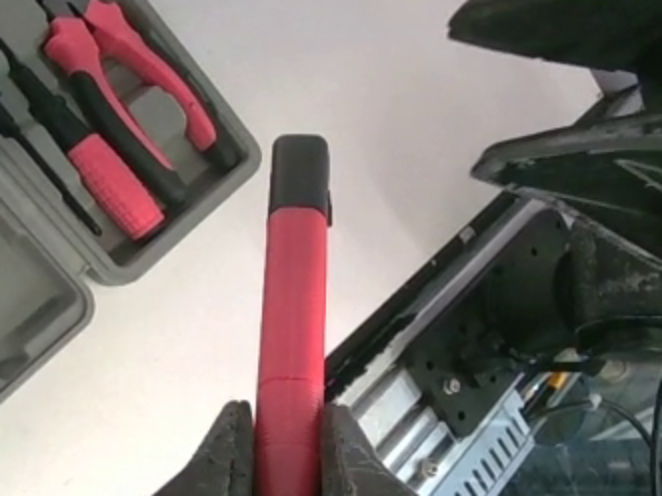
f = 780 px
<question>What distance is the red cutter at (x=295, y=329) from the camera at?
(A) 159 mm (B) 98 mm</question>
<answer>A</answer>
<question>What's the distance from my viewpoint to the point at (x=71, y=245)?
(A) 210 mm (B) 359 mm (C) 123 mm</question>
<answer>B</answer>
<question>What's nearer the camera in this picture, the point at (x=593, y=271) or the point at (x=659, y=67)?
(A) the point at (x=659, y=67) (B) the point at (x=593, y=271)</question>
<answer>A</answer>
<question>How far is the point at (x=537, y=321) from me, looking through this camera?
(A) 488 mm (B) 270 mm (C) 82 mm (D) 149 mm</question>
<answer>A</answer>
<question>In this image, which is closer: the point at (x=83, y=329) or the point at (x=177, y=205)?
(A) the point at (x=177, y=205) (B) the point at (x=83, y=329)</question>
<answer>B</answer>
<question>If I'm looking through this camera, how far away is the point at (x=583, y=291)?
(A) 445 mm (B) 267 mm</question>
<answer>A</answer>
